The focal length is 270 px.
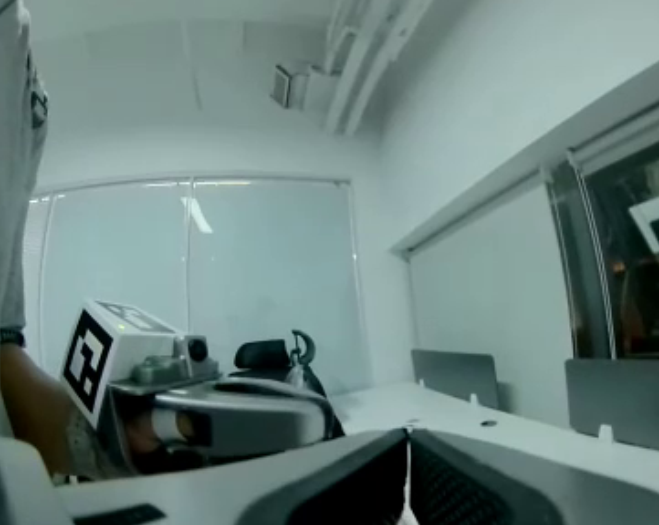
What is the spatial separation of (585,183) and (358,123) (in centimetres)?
180.6

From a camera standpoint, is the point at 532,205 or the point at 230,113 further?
the point at 230,113

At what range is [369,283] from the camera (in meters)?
2.036

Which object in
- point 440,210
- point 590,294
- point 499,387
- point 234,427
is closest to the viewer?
point 234,427

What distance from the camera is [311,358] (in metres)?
1.352

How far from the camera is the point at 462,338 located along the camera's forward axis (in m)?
1.383

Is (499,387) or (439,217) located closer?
(499,387)

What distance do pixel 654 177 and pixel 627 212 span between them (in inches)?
6.42

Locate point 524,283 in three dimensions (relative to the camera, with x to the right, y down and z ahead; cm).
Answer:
(82.0, 7.7, 96.8)

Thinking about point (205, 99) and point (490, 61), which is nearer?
point (490, 61)

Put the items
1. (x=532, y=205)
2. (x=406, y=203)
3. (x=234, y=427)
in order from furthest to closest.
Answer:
1. (x=406, y=203)
2. (x=532, y=205)
3. (x=234, y=427)

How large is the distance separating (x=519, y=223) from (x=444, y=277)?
655 mm

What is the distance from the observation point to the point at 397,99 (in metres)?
2.037

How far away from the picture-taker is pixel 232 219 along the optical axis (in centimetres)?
202.7

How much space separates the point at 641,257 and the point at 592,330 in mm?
330

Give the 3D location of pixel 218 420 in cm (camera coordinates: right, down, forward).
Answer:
(-6.6, 8.5, 14.3)

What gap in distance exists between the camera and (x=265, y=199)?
6.898 ft

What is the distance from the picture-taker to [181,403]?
0.147 meters

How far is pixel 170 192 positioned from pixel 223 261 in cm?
68.7

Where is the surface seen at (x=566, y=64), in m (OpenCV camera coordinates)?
(0.729, -0.713, 0.602)

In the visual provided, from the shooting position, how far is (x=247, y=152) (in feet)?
7.143

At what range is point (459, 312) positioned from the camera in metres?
1.426

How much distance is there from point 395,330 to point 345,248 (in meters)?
0.722
